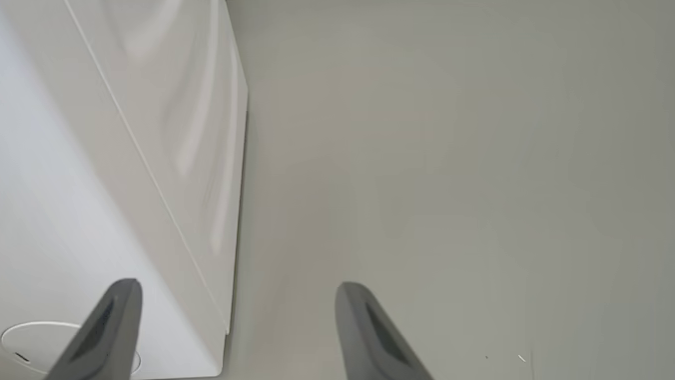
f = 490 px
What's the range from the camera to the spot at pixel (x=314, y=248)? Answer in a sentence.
The z-distance from the camera to the spot at pixel (x=314, y=248) is 49.4 centimetres.

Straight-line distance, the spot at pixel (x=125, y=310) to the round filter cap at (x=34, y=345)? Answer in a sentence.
The Euclidean distance from the spot at pixel (x=125, y=310) to the round filter cap at (x=34, y=345) measures 32.0 centimetres.

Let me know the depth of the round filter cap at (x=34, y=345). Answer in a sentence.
Looking through the camera, the round filter cap at (x=34, y=345) is about 33.0 centimetres away.

